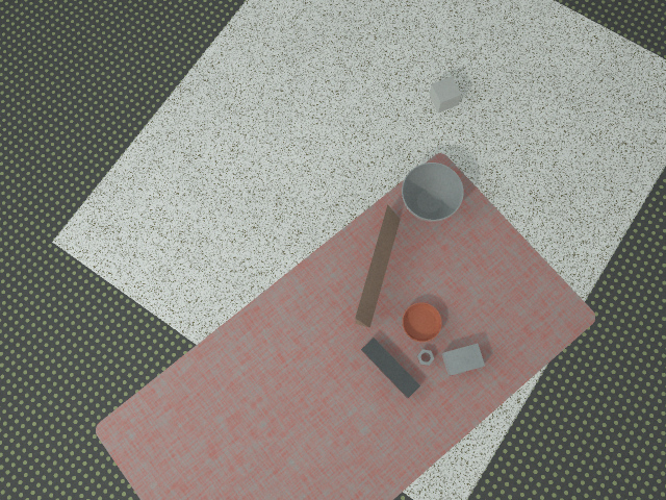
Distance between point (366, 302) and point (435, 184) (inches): 8 inches
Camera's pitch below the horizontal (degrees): 75 deg
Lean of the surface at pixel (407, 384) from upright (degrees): 89 deg
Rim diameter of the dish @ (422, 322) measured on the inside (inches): 2 inches
